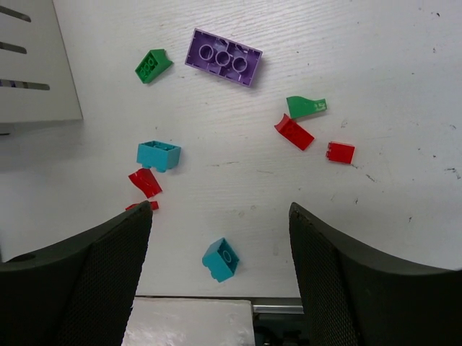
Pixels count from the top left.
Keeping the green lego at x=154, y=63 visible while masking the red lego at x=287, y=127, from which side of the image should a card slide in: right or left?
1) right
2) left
1
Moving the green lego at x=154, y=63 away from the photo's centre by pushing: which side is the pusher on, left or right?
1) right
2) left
1
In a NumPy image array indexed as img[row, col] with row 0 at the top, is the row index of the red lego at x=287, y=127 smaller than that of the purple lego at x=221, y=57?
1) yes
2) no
2
